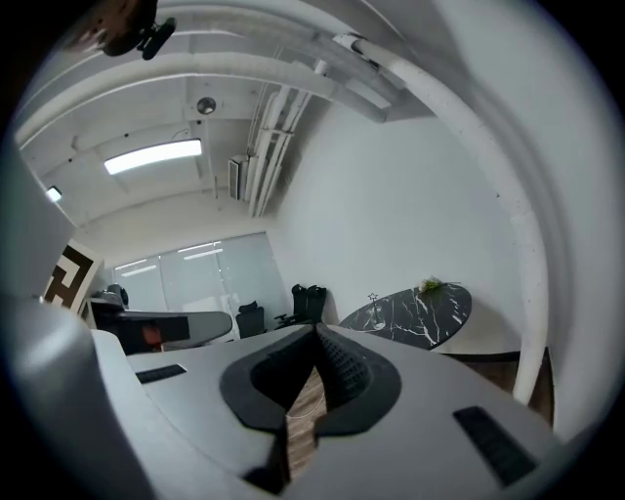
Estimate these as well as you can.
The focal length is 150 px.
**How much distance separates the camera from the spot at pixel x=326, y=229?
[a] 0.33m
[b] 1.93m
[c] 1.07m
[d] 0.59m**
[b] 1.93m

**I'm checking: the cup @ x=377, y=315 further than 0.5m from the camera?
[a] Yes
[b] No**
[a] Yes

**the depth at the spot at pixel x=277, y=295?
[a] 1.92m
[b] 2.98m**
[b] 2.98m

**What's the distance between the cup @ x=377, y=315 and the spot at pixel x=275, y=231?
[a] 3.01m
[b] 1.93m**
[a] 3.01m

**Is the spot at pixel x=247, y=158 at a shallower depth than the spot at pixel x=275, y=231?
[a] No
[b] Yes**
[b] Yes

